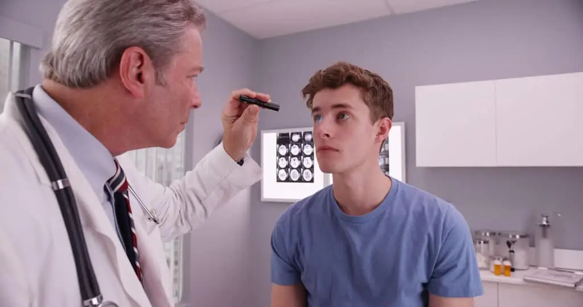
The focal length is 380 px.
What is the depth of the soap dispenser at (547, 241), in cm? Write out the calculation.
Edge pixels: (549, 213), (542, 267)
Actual span ≈ 35.3 cm
Span in the image = √((549 − 542)² + (267 − 213)²) = 54 px
Distance from the camera = focal length × actual span ÷ span in the image = 380 × 35.3 ÷ 54 = 248.4 cm
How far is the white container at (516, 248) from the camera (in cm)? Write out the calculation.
Edge pixels: (514, 231), (514, 269)
Actual span ≈ 24.9 cm
Span in the image = 269 − 231 = 38 px
Distance from the camera = focal length × actual span ÷ span in the image = 380 × 24.9 ÷ 38 = 249.0 cm
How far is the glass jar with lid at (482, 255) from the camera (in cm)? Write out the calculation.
Edge pixels: (481, 238), (486, 269)
Actual span ≈ 20.2 cm
Span in the image = √((486 − 481)² + (269 − 238)²) = 31 px
Distance from the camera = focal length × actual span ÷ span in the image = 380 × 20.2 ÷ 31 = 247.6 cm
